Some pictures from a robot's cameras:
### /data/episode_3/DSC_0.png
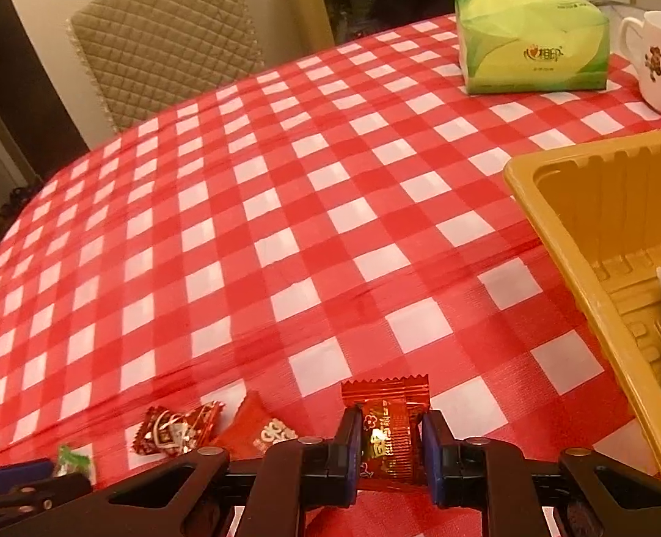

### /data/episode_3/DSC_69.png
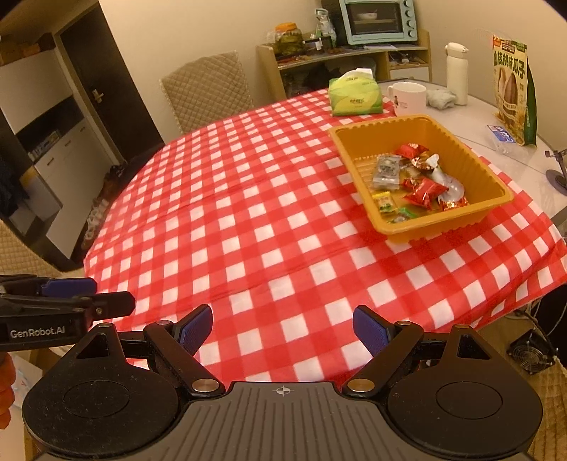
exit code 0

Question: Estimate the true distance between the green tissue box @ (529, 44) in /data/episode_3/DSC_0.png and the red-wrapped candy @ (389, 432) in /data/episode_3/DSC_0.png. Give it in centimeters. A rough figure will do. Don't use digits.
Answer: thirty-five centimetres

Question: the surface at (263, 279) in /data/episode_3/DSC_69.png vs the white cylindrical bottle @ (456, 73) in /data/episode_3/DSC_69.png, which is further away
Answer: the white cylindrical bottle @ (456, 73) in /data/episode_3/DSC_69.png

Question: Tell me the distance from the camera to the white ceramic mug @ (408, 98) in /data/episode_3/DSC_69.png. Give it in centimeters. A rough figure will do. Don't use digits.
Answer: forty-nine centimetres

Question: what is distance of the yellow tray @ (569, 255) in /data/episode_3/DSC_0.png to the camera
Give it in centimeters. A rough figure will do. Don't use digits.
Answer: sixteen centimetres

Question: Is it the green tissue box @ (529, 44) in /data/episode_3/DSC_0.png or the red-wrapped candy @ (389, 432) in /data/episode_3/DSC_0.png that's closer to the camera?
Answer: the red-wrapped candy

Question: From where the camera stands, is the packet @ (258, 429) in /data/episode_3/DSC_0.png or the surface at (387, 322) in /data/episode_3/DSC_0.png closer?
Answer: the packet @ (258, 429) in /data/episode_3/DSC_0.png

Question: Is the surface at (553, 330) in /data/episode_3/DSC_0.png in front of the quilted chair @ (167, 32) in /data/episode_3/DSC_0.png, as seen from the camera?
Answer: yes

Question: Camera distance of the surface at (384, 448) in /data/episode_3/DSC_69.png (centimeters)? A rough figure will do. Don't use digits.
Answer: four centimetres

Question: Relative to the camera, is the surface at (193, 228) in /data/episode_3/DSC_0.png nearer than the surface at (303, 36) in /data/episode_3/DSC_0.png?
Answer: yes

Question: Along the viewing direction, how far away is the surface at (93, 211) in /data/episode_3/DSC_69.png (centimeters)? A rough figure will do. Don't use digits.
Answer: two hundred twelve centimetres

